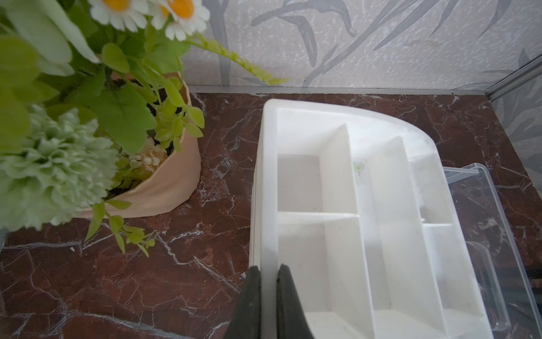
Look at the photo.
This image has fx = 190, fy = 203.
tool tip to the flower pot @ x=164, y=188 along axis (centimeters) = 12
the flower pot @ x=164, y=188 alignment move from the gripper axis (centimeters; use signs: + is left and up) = +12, -3
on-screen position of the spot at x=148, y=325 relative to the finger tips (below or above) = below
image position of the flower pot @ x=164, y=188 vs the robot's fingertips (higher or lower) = higher
